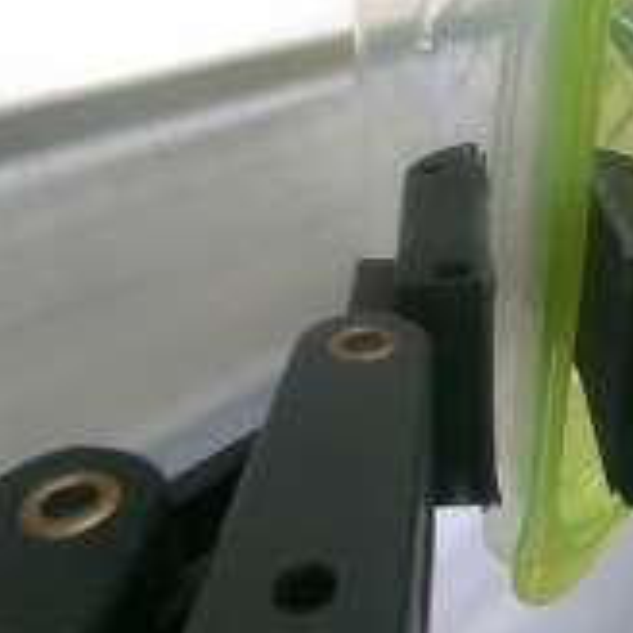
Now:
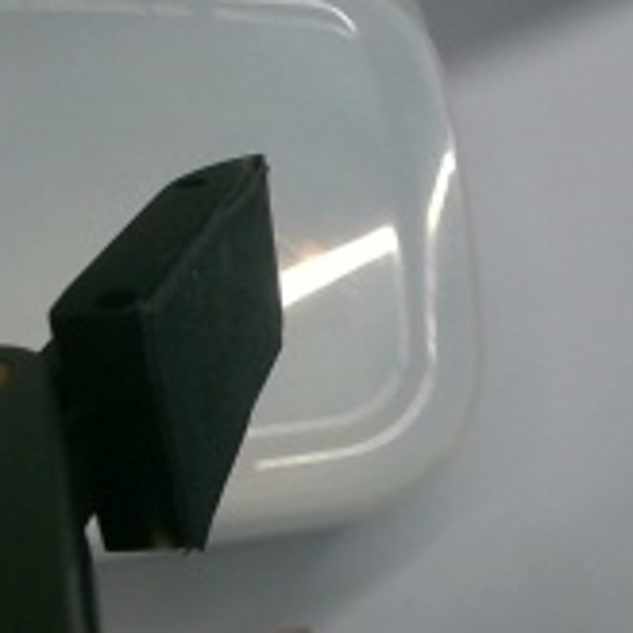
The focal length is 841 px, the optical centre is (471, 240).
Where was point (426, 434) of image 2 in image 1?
out of view
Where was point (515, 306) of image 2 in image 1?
out of view
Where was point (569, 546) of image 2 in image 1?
out of view
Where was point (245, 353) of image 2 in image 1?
on the gripper
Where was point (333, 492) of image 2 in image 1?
out of view
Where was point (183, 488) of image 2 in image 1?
on the gripper
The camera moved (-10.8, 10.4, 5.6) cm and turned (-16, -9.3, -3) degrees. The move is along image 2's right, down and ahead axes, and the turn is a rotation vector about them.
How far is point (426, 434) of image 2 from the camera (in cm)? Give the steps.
In image 1: out of view, so can't triangulate
Depth ~ 19.9 cm
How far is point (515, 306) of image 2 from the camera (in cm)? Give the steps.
In image 1: out of view, so can't triangulate
Depth ~ 23.2 cm
